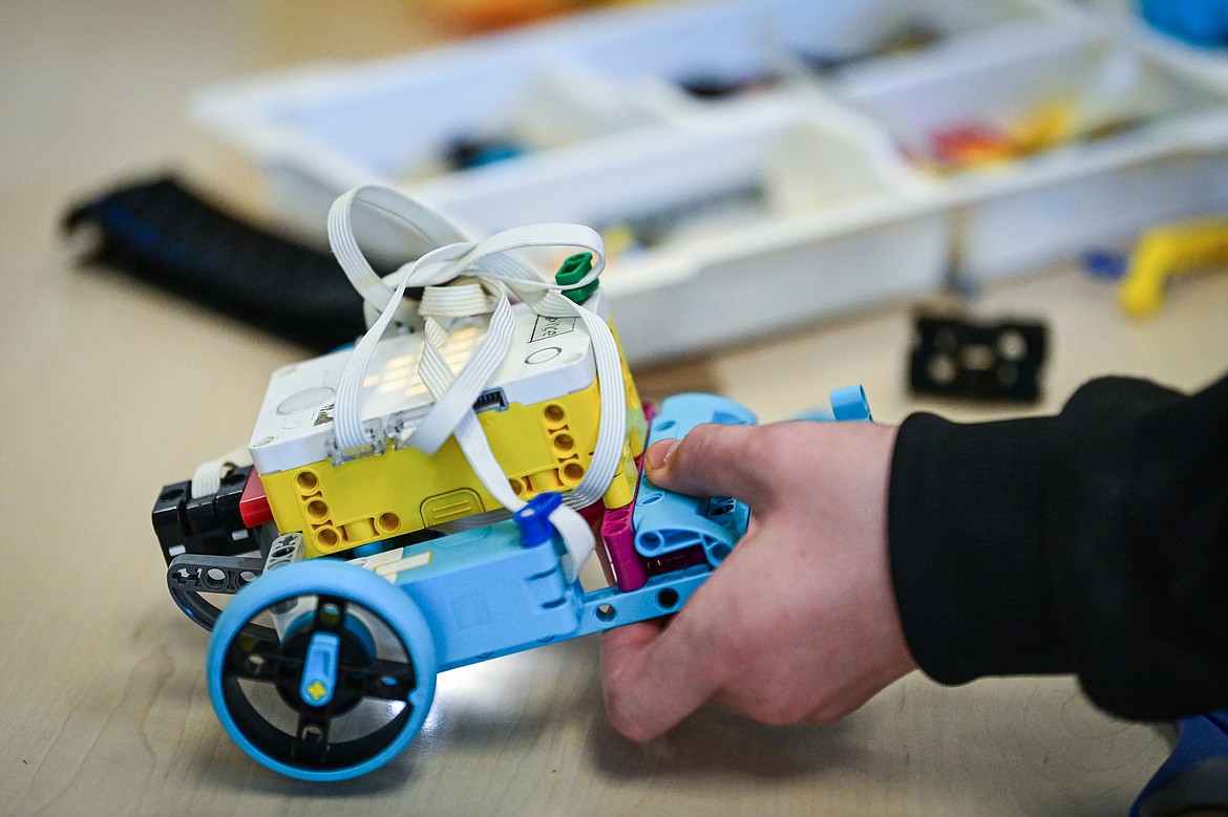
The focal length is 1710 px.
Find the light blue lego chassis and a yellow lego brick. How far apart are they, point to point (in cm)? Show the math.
Light blue lego chassis: at (478, 598), depth ≈ 43.5 cm
Yellow lego brick: at (438, 476), depth ≈ 44.6 cm
Offset in the image plane ≈ 3.2 cm
Depth offset = 44.6 − 43.5 = 1.1 cm
Total distance = √(offset in the image plane² + depth offset²) = √(3.2² + 1.1²) = 3.4 cm
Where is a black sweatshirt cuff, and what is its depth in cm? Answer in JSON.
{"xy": [974, 549], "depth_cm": 41.0}
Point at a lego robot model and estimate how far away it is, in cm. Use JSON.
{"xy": [433, 496], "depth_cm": 45.0}
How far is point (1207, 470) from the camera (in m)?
0.384
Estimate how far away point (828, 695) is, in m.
0.426
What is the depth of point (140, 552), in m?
0.571
